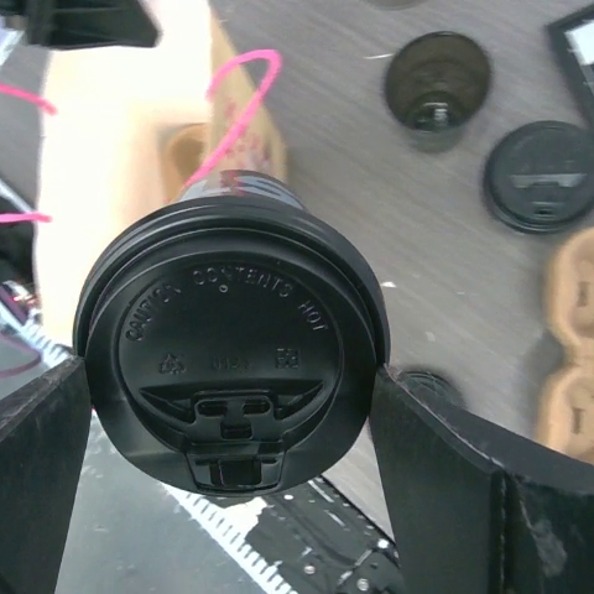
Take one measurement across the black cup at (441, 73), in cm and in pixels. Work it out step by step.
True span ~ 9.7 cm
Endpoints: (407, 129), (465, 37)
Span in the image = sqrt((465 - 407)**2 + (129 - 37)**2) = 109 px
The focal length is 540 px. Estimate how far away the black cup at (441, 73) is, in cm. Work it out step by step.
Distance = focal length * true span / span in the image = 540 * 9.7 / 109 = 48.1 cm
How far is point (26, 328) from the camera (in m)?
0.67
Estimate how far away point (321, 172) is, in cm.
57.2
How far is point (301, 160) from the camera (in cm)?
58.0
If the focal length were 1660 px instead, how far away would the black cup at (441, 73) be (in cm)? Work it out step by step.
Distance = focal length * true span / span in the image = 1660 * 9.7 / 109 = 147.7 cm
